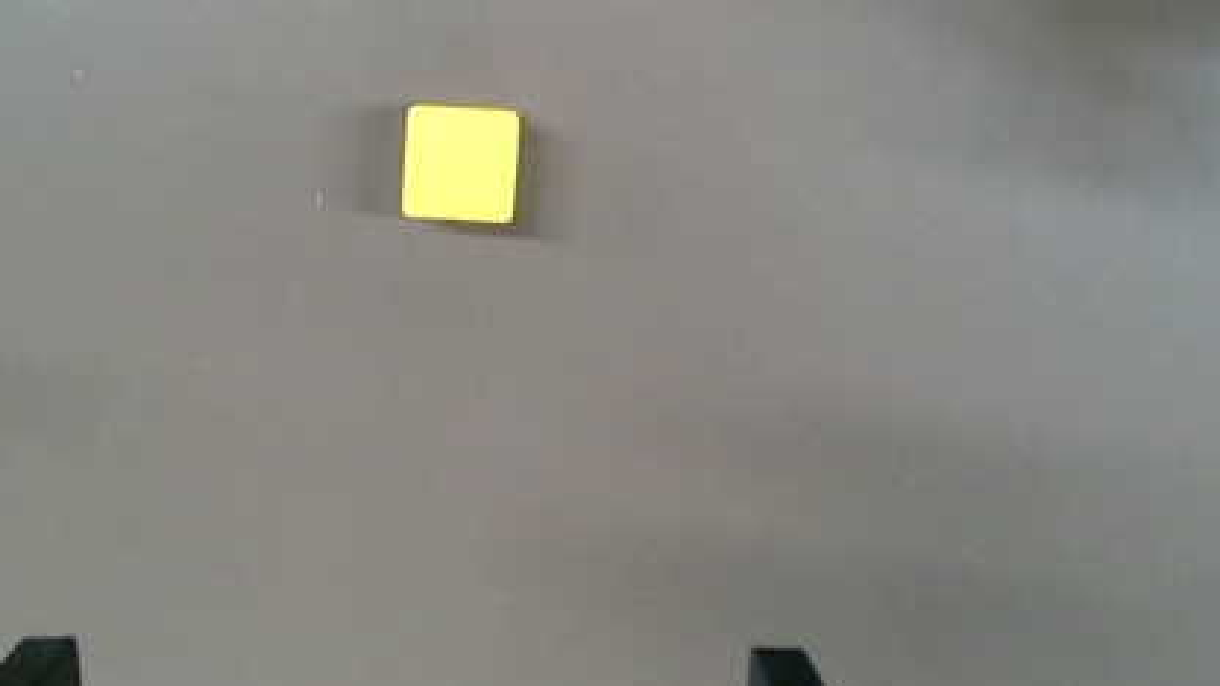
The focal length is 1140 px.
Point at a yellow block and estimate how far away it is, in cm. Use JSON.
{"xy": [464, 148], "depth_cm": 50.4}
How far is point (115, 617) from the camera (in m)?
0.585
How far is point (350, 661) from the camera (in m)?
0.588
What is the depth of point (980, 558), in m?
0.577
